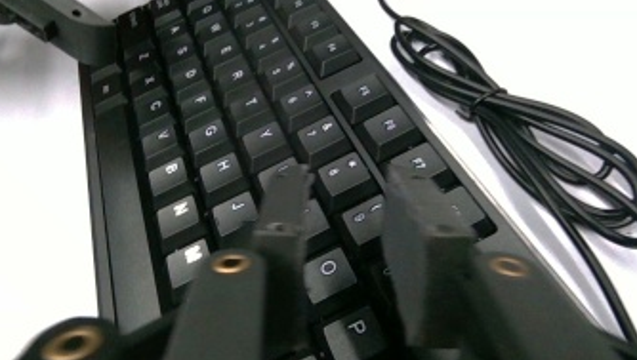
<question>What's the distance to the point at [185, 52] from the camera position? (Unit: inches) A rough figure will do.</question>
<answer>8</answer>
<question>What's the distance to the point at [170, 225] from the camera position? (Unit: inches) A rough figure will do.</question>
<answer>6</answer>
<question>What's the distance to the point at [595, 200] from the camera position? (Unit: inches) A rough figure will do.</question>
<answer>5</answer>
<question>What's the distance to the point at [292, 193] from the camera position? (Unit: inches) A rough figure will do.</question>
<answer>4</answer>
